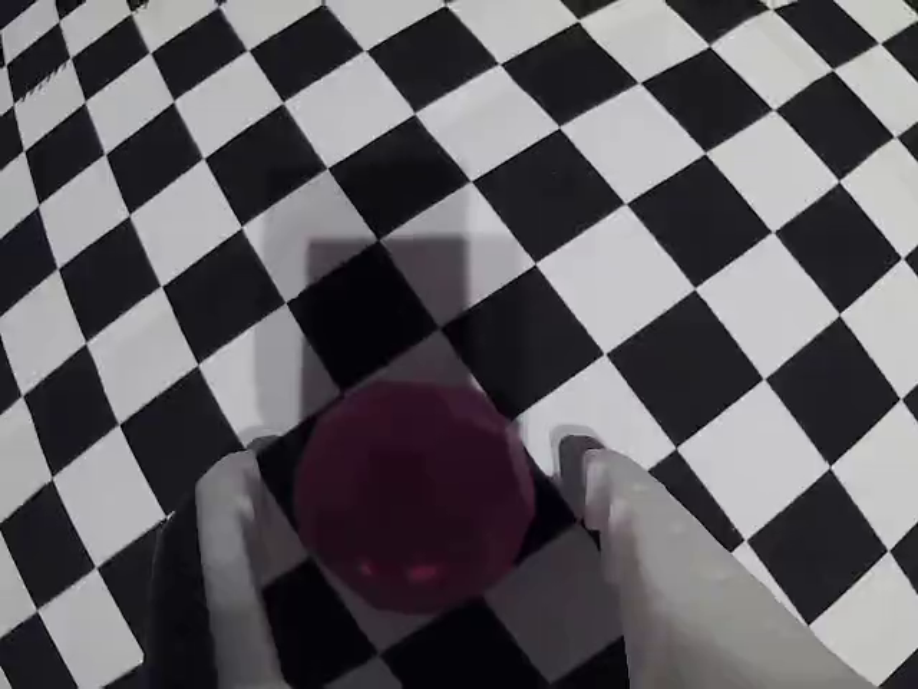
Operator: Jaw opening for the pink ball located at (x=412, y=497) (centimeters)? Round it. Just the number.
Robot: 3
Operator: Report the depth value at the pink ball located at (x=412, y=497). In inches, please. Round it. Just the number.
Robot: 4
